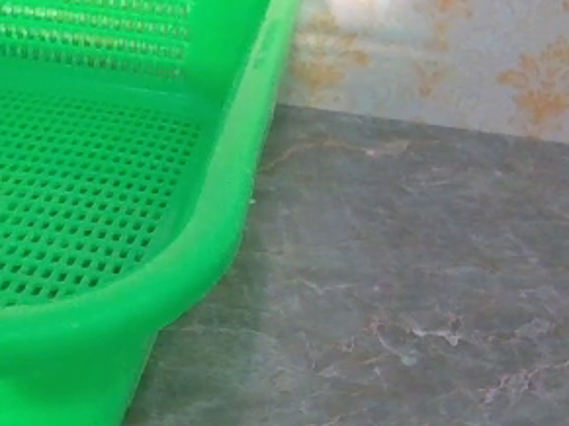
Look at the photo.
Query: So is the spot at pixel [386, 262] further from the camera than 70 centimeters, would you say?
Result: no
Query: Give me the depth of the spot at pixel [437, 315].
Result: 32.7 centimeters
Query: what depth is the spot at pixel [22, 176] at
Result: 37.4 centimeters
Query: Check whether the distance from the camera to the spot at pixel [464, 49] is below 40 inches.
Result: yes
